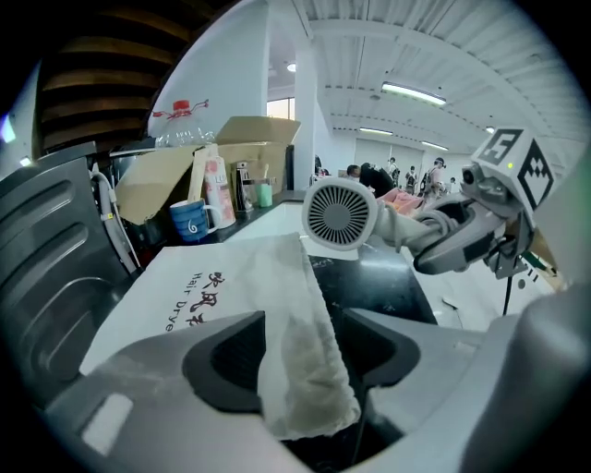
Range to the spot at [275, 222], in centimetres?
42.7
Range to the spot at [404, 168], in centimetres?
361.1
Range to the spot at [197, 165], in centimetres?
24.6
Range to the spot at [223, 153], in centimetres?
34.6
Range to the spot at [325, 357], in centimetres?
9.4
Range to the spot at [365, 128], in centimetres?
344.2
